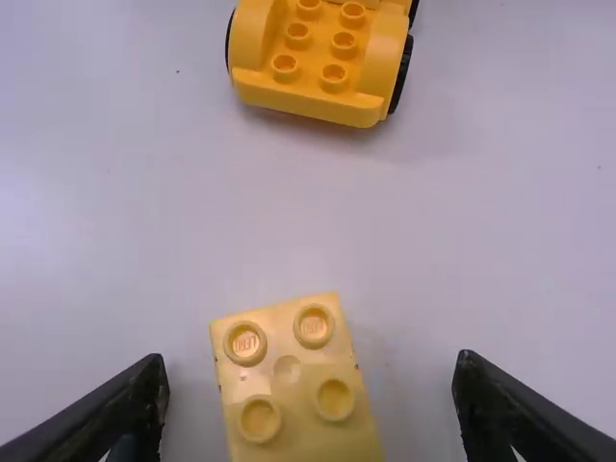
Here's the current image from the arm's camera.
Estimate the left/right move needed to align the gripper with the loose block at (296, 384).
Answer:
3 mm left.
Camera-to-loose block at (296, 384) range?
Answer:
81 mm.
